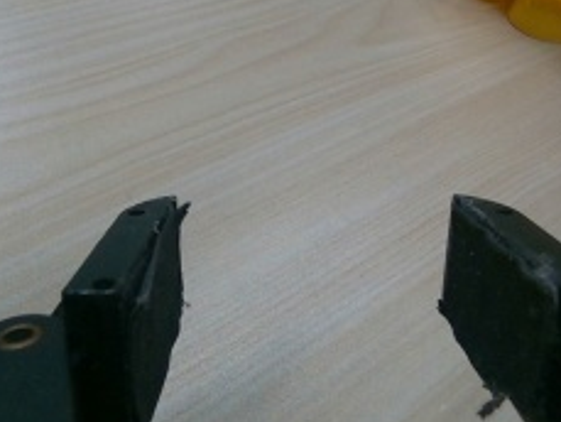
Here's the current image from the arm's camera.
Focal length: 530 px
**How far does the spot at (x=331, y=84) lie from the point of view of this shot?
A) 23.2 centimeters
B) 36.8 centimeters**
A) 23.2 centimeters

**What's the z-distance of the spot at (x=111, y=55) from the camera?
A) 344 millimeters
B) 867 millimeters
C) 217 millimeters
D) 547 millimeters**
C) 217 millimeters

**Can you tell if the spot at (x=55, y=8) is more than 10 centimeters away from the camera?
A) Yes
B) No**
A) Yes

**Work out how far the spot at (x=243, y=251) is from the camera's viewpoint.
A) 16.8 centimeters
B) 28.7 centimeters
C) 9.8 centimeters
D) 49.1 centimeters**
A) 16.8 centimeters

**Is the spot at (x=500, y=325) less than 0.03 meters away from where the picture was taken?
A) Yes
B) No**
B) No

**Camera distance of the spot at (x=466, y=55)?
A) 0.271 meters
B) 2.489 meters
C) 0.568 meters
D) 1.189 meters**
A) 0.271 meters

